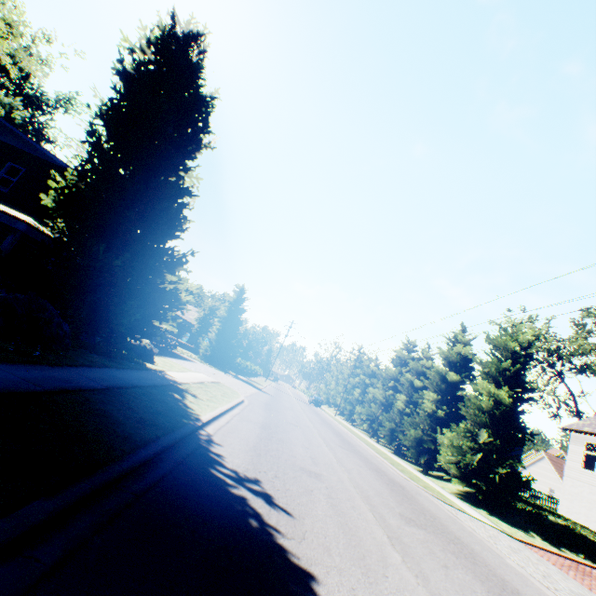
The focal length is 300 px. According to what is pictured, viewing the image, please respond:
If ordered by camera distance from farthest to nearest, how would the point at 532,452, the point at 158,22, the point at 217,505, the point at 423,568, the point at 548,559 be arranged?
the point at 532,452 > the point at 158,22 > the point at 548,559 > the point at 423,568 > the point at 217,505

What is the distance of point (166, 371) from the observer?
1279 cm

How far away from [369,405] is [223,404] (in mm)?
30508

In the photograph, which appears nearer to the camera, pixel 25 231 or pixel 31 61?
pixel 25 231

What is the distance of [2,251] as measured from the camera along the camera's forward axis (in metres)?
9.84

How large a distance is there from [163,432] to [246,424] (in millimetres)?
5093

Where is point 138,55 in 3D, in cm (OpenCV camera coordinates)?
(-652, -990, 1216)

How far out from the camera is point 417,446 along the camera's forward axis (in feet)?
71.9

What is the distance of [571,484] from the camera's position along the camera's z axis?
21.3 metres

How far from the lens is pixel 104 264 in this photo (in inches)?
397

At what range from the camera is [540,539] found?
13.1 m

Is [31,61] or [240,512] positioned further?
[31,61]

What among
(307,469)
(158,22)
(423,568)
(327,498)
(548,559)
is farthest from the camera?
(158,22)

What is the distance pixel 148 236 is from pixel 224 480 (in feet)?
36.8

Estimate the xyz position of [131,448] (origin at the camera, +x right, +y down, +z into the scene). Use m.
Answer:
(-2.36, 2.14, 4.24)

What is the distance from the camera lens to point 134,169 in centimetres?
1047

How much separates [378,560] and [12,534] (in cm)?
469

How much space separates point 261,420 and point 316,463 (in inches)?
148

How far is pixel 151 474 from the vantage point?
13.2ft

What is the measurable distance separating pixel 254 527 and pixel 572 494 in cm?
2832

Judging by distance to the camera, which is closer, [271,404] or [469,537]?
[469,537]

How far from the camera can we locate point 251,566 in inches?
122

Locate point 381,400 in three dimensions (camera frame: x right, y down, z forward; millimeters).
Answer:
(9195, 11352, 32875)
